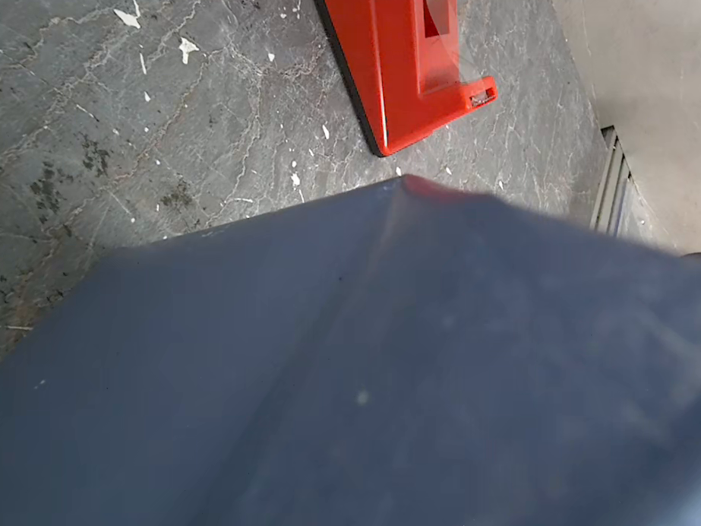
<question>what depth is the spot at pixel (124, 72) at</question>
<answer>211 millimetres</answer>
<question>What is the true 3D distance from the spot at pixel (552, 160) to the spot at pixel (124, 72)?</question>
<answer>443 millimetres</answer>
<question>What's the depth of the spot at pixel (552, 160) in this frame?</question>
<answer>528 millimetres</answer>
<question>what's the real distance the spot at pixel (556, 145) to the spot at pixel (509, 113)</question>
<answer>113 millimetres</answer>
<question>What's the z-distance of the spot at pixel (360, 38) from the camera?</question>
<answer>283 millimetres</answer>
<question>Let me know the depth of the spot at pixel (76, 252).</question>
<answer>191 millimetres</answer>
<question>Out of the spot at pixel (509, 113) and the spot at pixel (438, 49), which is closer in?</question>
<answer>the spot at pixel (438, 49)</answer>
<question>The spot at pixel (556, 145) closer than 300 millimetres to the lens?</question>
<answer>no</answer>
